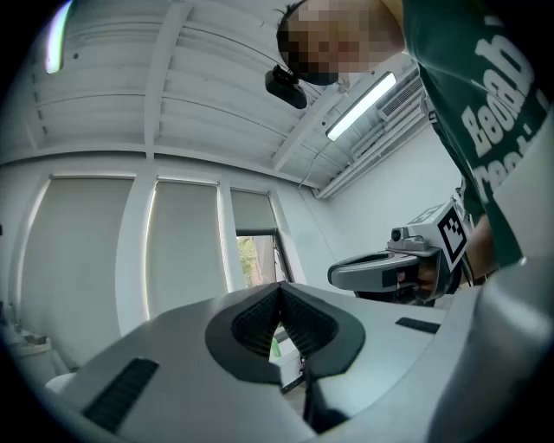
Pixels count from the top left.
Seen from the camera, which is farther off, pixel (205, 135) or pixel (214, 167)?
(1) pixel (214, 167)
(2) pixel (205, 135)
(1) pixel (214, 167)
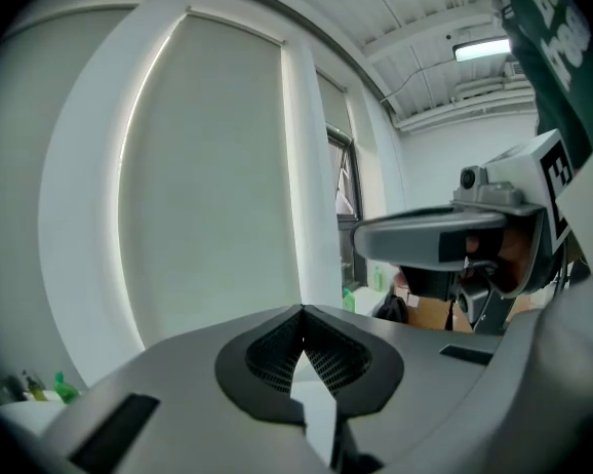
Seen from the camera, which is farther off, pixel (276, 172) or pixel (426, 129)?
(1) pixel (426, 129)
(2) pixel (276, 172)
(1) pixel (426, 129)
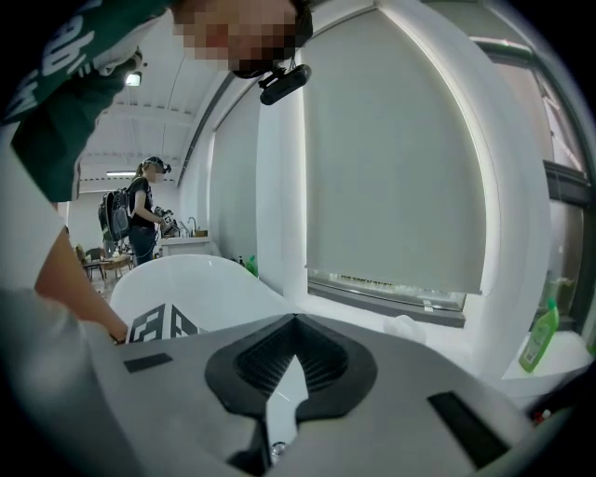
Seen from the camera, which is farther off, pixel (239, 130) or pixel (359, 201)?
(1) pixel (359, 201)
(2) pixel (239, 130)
(2) pixel (239, 130)
